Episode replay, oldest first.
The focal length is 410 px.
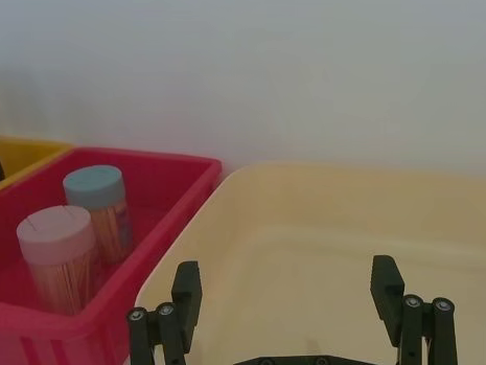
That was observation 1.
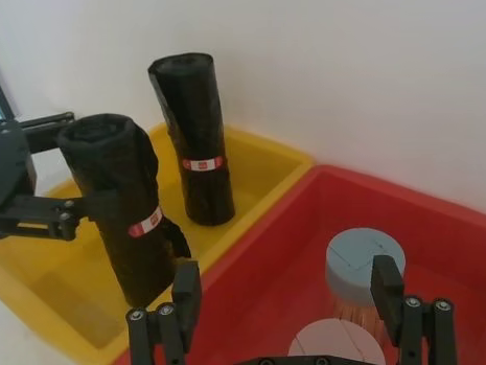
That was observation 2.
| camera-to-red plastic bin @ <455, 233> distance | 28.9 cm |
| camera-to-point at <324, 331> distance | 21.4 cm |
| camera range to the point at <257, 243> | 29.4 cm |
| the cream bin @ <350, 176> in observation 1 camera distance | 36.8 cm |
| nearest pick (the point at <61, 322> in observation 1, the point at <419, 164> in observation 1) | the point at <61, 322> in observation 1 |
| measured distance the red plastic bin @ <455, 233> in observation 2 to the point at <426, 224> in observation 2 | 2.1 cm |
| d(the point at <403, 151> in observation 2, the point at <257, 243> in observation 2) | 12.8 cm |
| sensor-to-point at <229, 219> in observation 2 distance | 38.8 cm |
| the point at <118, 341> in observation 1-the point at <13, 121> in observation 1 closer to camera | the point at <118, 341> in observation 1 |
